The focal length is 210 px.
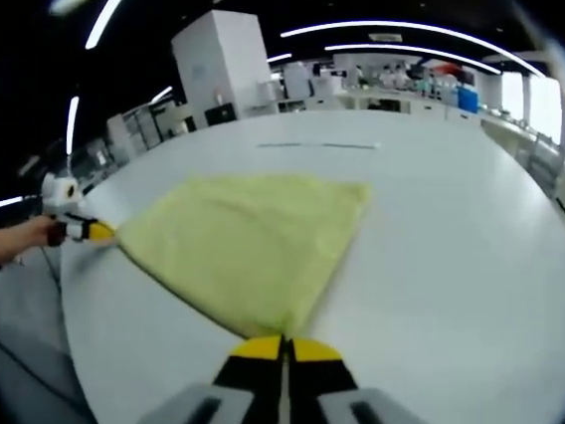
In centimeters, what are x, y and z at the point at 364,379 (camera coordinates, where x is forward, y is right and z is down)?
(8.1, 4.6, 9.0)

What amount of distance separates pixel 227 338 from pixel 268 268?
0.07 meters

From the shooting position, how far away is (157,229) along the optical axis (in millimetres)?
259

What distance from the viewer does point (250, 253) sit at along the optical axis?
0.602ft

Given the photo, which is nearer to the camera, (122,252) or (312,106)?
(122,252)

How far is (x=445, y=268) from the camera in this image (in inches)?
5.11

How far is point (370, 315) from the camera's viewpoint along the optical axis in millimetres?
114

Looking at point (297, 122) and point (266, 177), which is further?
point (297, 122)

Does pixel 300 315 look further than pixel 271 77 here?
No

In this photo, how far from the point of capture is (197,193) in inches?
12.49

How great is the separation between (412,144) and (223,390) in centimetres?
50.6

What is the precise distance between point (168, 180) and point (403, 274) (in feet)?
1.76

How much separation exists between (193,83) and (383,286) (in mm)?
3566

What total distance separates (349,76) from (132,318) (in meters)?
5.91

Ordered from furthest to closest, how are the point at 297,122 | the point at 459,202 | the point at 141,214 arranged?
the point at 297,122 > the point at 141,214 > the point at 459,202

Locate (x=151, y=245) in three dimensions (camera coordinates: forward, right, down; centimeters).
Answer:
(23.0, -16.9, 3.8)

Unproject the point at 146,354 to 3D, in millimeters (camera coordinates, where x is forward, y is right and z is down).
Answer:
(113, -112, 111)

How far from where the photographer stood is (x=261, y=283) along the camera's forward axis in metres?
0.15

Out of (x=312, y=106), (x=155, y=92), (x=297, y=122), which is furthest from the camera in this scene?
(x=155, y=92)

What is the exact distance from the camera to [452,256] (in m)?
0.14

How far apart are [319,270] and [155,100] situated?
6.54 metres

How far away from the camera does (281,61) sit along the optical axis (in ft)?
16.59

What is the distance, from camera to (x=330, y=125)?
23.40 inches
